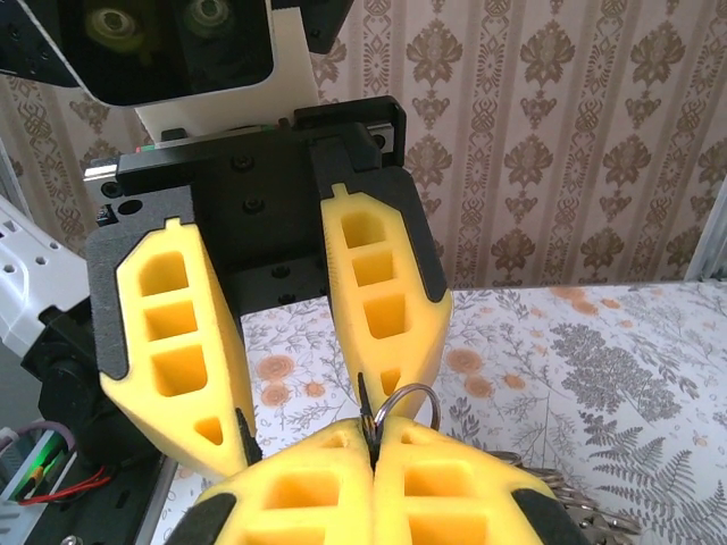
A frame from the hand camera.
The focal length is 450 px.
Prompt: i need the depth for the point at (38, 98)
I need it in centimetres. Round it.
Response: Roughly 53 centimetres

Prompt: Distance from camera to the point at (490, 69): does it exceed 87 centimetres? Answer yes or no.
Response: No

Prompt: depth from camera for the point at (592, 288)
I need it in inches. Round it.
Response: Roughly 24 inches

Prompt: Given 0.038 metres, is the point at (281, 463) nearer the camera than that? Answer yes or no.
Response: No

